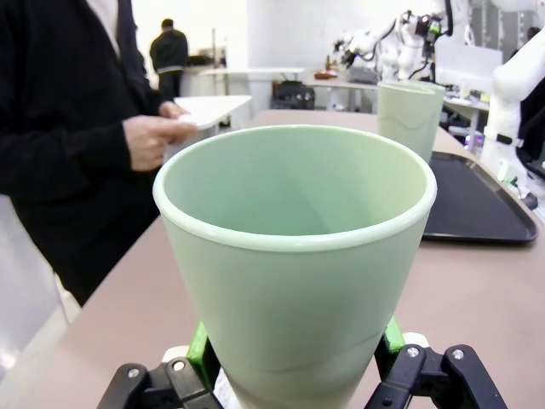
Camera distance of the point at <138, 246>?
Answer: 342 mm
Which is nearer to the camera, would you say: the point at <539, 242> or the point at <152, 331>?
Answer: the point at <152, 331>
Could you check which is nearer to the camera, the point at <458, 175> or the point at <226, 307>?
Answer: the point at <226, 307>
